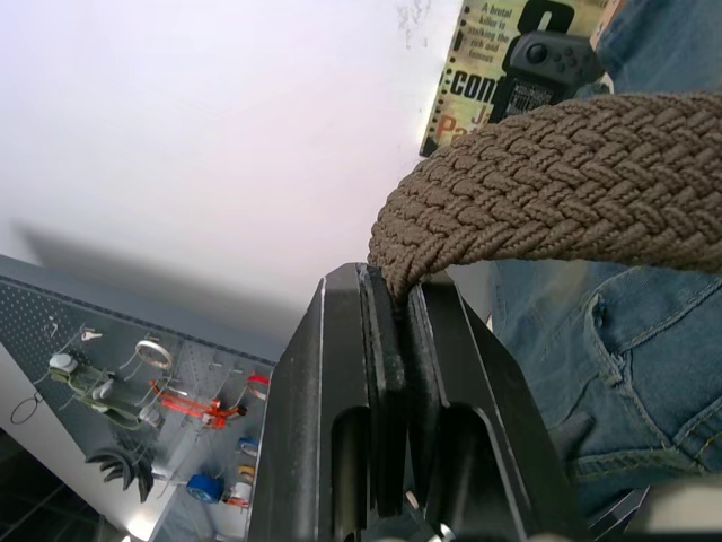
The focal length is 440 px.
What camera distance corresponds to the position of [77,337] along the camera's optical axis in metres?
1.016

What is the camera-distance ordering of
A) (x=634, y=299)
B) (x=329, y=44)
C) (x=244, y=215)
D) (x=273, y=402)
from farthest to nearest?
1. (x=244, y=215)
2. (x=329, y=44)
3. (x=634, y=299)
4. (x=273, y=402)

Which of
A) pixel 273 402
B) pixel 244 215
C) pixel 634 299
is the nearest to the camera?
pixel 273 402

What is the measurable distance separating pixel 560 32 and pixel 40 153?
3.066 feet

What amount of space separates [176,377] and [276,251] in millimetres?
432

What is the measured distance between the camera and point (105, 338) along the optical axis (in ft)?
3.255

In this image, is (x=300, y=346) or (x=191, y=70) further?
(x=191, y=70)

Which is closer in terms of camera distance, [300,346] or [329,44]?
[300,346]

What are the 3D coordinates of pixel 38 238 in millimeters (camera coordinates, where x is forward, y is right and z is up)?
(1004, -743, 52)

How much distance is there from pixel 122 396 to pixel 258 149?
811mm

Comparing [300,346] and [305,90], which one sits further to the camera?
[305,90]

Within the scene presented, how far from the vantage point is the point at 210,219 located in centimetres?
86.9

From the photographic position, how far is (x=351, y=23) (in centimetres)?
58.0

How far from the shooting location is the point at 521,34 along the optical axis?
0.532 meters

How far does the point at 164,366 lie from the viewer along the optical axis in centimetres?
101.3

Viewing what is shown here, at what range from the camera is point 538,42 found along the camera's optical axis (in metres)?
0.509

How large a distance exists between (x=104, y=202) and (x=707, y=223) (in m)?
1.018

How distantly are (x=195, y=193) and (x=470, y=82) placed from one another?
541 millimetres

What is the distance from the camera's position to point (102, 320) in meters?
0.955

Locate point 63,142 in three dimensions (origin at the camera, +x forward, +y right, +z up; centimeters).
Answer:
(82.8, -56.4, 22.6)

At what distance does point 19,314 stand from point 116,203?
39.6cm

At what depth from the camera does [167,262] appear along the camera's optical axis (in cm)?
96.1

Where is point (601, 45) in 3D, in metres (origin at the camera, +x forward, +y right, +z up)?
(0.446, 0.251, 0.222)
